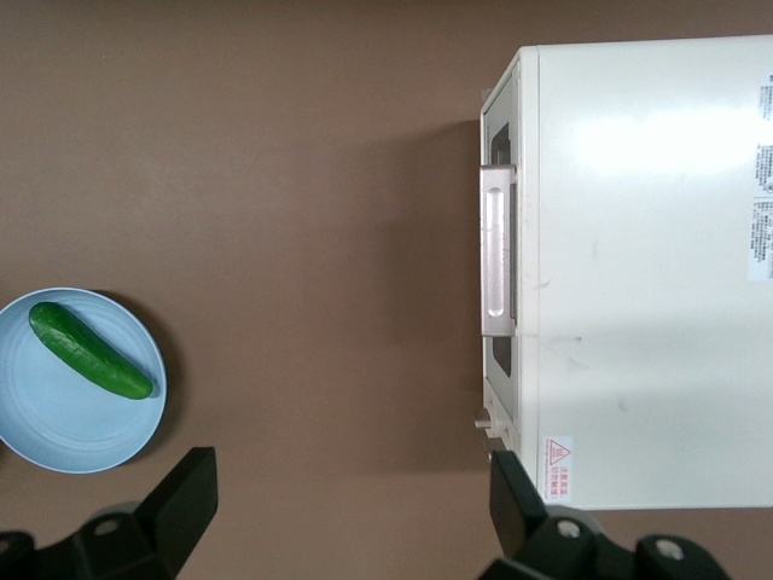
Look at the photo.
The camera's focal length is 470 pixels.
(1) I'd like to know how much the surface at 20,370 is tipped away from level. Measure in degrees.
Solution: 17°
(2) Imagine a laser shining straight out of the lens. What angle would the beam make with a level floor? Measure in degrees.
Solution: 85°
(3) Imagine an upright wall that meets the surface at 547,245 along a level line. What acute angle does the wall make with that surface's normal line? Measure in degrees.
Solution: 3°
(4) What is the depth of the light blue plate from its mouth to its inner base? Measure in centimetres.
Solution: 2.1 cm
